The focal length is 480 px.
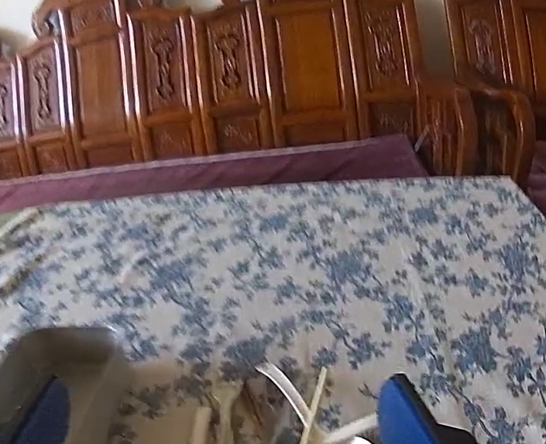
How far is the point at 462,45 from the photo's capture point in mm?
1329

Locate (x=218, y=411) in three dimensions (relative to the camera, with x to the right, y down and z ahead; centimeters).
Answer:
(-4.7, 16.6, 39.6)

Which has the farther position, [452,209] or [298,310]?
[452,209]

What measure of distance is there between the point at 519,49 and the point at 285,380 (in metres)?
1.364

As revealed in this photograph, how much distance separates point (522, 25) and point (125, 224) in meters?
1.311

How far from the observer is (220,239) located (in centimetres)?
70.2

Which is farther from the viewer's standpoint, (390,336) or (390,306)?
(390,306)

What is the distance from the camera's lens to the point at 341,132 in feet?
4.731

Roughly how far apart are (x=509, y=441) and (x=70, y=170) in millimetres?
1609

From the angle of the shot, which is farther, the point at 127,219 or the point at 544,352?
the point at 127,219

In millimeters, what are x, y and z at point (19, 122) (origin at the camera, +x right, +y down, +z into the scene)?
(-947, -397, 1601)

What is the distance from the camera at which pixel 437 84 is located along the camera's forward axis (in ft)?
3.648

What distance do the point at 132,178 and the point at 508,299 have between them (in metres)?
1.163

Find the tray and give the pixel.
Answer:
(79,386)

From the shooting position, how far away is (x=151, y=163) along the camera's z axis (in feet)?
4.925

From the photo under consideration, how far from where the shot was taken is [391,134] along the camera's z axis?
142.4 cm

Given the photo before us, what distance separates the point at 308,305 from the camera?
1.735 feet

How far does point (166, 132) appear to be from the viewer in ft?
4.994
